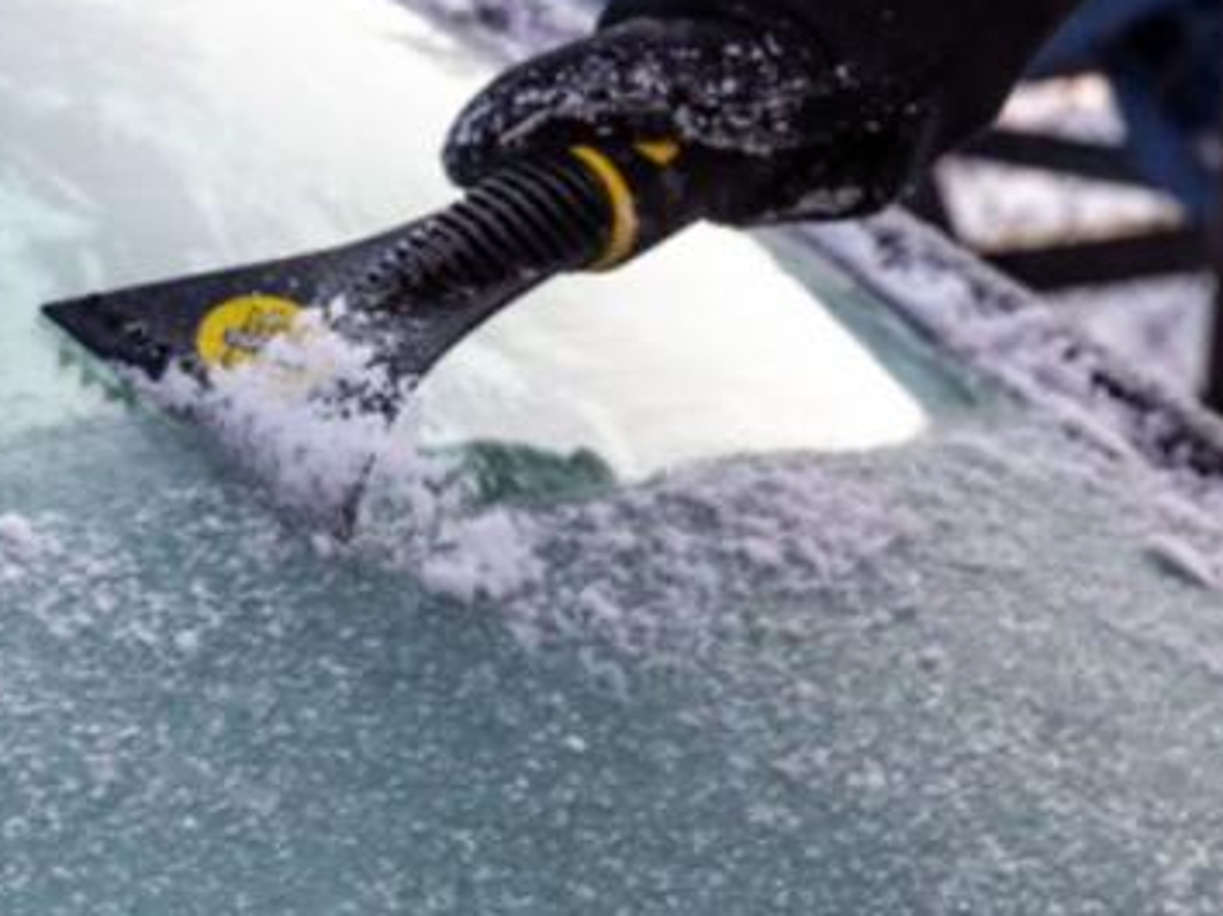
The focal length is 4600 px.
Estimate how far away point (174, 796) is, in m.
0.914
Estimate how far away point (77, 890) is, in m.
0.890
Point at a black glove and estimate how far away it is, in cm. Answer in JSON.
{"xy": [706, 112], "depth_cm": 112.0}
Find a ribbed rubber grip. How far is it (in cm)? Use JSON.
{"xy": [495, 236], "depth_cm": 109.4}
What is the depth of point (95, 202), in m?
1.127
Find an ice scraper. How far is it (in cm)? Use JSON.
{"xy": [409, 278], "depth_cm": 108.7}
